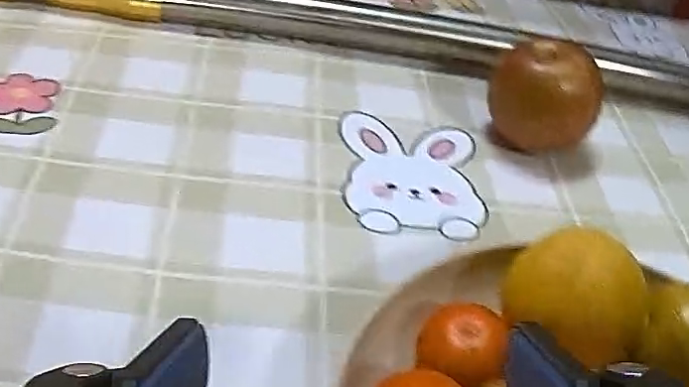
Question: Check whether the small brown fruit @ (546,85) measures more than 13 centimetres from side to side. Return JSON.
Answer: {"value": false}

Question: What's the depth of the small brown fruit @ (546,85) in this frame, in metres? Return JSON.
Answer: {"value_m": 0.374}

